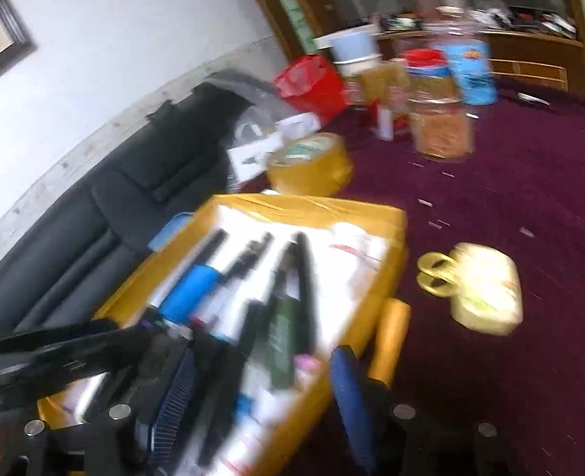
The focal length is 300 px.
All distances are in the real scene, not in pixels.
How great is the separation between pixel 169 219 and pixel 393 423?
3.701ft

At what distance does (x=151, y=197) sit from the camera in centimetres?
105.5

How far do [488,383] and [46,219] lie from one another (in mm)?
1279

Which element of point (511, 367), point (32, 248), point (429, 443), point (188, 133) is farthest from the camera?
point (188, 133)

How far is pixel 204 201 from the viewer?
3.797 feet

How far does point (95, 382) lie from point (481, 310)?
329mm

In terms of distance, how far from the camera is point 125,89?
3.644 ft

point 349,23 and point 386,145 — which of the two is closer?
point 386,145

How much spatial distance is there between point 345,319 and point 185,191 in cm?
105.5

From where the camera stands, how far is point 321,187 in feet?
1.155

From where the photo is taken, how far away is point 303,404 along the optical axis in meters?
0.137

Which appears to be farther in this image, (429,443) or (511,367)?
(511,367)

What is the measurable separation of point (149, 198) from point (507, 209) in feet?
3.616

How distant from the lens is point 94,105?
1.031m

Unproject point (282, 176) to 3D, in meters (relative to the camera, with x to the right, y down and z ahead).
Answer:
(-0.011, -0.074, 0.359)

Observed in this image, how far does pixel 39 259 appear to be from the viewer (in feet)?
2.676

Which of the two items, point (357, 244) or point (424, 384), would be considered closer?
point (424, 384)

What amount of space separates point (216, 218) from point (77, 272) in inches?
34.66

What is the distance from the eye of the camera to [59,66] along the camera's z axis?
867 mm

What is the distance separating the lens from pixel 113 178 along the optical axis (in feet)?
3.235

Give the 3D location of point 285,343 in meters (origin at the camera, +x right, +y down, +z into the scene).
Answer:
(-0.004, 0.070, 0.196)

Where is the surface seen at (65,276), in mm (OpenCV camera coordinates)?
(-816, 116, 871)

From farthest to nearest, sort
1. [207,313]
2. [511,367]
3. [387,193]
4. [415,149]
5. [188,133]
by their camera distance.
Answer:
[188,133], [415,149], [387,193], [207,313], [511,367]
